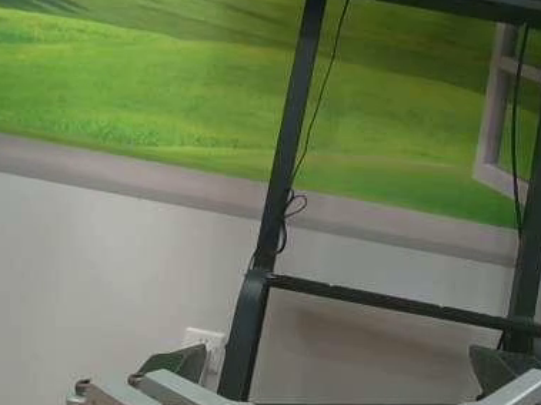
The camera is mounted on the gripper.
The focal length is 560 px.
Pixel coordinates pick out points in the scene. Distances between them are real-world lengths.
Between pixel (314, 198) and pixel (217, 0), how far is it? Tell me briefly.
Going straight from pixel (217, 0) to pixel (314, 198) covers 1.6 ft.
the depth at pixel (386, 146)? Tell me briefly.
The camera is separated from pixel (386, 146) by 4.0 ft.
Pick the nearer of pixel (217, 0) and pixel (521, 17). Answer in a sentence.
Of pixel (217, 0) and pixel (521, 17), the one in front from the camera's view is pixel (521, 17).
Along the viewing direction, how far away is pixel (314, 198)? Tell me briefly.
Pixel (314, 198) has a depth from the camera of 4.0 ft.
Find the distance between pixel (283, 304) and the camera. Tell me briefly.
The scene depth at pixel (283, 304) is 3.9 ft.
